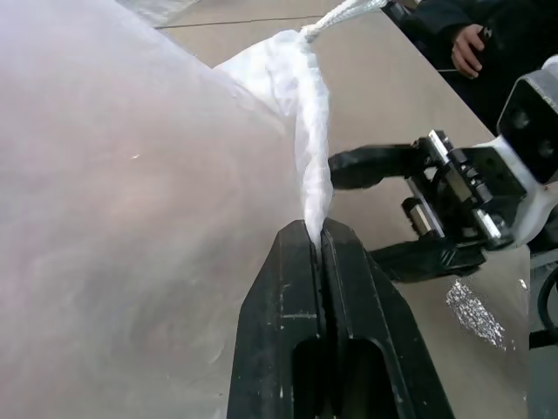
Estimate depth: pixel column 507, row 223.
approximately 17.3 cm
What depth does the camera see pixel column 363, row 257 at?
approximately 7.1 cm
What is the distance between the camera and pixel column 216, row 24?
approximately 29.0 cm
